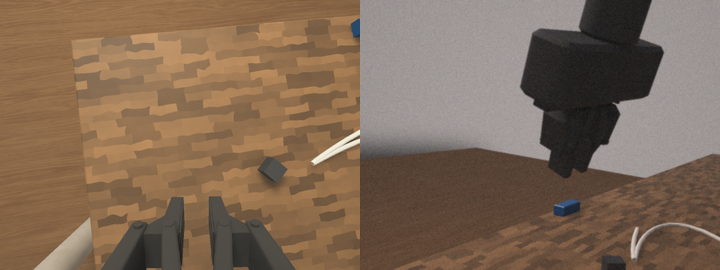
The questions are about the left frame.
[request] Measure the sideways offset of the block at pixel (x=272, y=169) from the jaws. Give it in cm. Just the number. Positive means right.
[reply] 8.9
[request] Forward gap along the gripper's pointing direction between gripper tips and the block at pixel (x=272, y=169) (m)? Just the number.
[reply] 0.118
